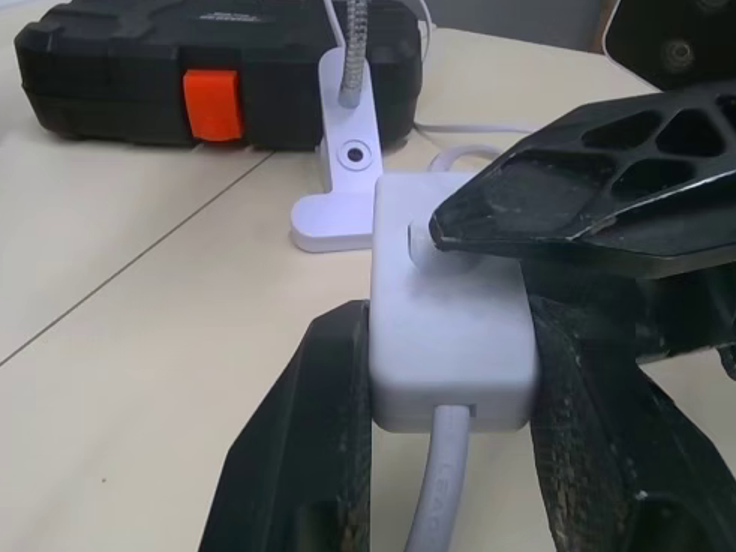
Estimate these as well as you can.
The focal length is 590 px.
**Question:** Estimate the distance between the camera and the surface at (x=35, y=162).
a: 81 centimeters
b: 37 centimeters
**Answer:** b

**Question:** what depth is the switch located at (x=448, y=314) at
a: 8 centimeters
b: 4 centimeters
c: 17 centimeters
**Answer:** a

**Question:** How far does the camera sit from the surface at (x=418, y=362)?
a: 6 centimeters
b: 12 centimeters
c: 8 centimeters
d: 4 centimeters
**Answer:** c

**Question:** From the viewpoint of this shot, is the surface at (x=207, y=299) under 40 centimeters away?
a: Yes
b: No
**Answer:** a

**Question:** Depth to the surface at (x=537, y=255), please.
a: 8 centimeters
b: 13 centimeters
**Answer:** a

